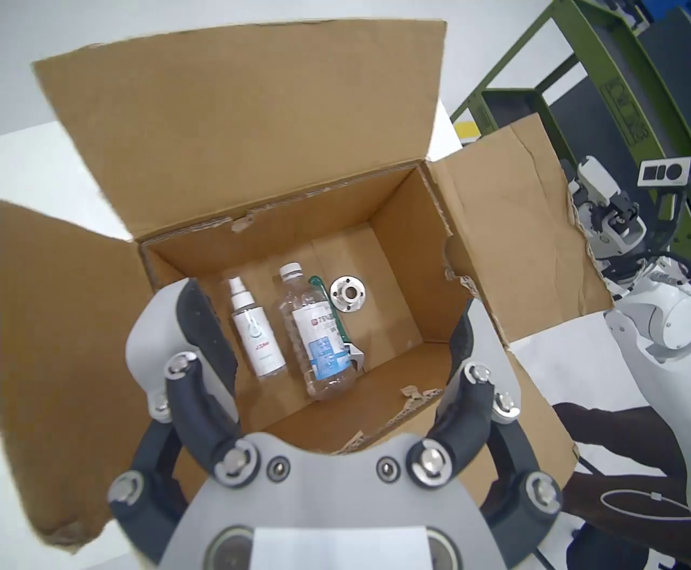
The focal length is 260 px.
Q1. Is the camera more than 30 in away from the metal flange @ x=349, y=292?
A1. No

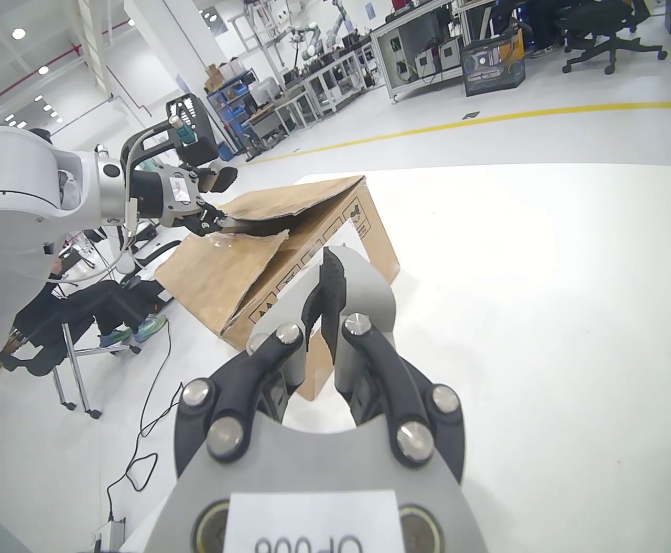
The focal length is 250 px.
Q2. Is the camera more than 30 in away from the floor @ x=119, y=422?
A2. Yes

